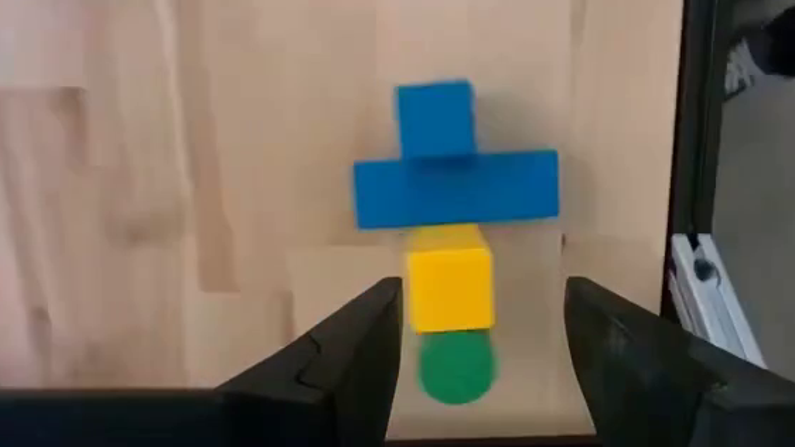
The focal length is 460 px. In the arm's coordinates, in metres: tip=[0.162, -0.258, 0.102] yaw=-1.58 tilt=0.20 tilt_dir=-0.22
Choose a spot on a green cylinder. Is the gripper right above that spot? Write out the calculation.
Green cylinder: at (456, 367)
Going straight down, the gripper lands at: (473, 258)
Gap right in the image ≈ -0.006 m
Gap up in the image ≈ -0.040 m
Image right, in the arm's axes = (cos(yaw), sin(yaw)) = (cos(-1.58), sin(-1.58)) = (-0.009, -1.000)
Image up, in the arm's axes = (-sin(yaw), cos(yaw)) = (1.000, -0.009)
Move = gap right × image right + gap up × image up = -0.006 × (-0.009, -1.000) + (-0.040) × (1.000, -0.009) = (-0.040, 0.006) m
Goal = tip + move = (0.162, -0.258) + (-0.040, 0.006) = (0.122, -0.252) m
Distance to move = √((-0.040)² + 0.006²) = 0.040 m
Lined up (within 0.02 m)? 0.040 ≥ 0.02, so no
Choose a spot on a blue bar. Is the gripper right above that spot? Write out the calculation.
Blue bar: at (456, 187)
Going straight down, the gripper lands at: (473, 258)
Gap right in the image ≈ -0.003 m
Gap up in the image ≈ 0.020 m
Image right, in the arm's axes = (cos(yaw), sin(yaw)) = (cos(-1.58), sin(-1.58)) = (-0.009, -1.000)
Image up, in the arm's axes = (-sin(yaw), cos(yaw)) = (1.000, -0.009)
Move = gap right × image right + gap up × image up = -0.003 × (-0.009, -1.000) + 0.020 × (1.000, -0.009) = (0.020, 0.003) m
Goal = tip + move = (0.162, -0.258) + (0.020, 0.003) = (0.182, -0.255) m
Distance to move = √(0.020² + 0.003²) = 0.02022 m
Lined up (within 0.02 m)? 0.02022 ≥ 0.02, so no
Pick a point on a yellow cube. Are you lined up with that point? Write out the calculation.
Yellow cube: at (450, 286)
Going straight down, the gripper lands at: (473, 258)
Gap right in the image ≈ -0.008 m
Gap up in the image ≈ -0.009 m
Image right, in the arm's axes = (cos(yaw), sin(yaw)) = (cos(-1.58), sin(-1.58)) = (-0.009, -1.000)
Image up, in the arm's axes = (-sin(yaw), cos(yaw)) = (1.000, -0.009)
Move = gap right × image right + gap up × image up = -0.008 × (-0.009, -1.000) + (-0.009) × (1.000, -0.009) = (-0.009, 0.008) m
Goal = tip + move = (0.162, -0.258) + (-0.009, 0.008) = (0.153, -0.250) m
Distance to move = √((-0.009)² + 0.008²) = 0.012 m
Lined up (within 0.02 m)? 0.012 < 0.02, so yes
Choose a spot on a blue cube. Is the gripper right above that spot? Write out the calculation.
Blue cube: at (433, 115)
Going straight down, the gripper lands at: (473, 258)
Gap right in the image ≈ -0.012 m
Gap up in the image ≈ 0.050 m
Image right, in the arm's axes = (cos(yaw), sin(yaw)) = (cos(-1.58), sin(-1.58)) = (-0.009, -1.000)
Image up, in the arm's axes = (-sin(yaw), cos(yaw)) = (1.000, -0.009)
Move = gap right × image right + gap up × image up = -0.012 × (-0.009, -1.000) + 0.050 × (1.000, -0.009) = (0.050, 0.012) m
Goal = tip + move = (0.162, -0.258) + (0.050, 0.012) = (0.212, -0.246) m
Distance to move = √(0.050² + 0.012²) = 0.051 m
Lined up (within 0.02 m)? 0.051 ≥ 0.02, so no
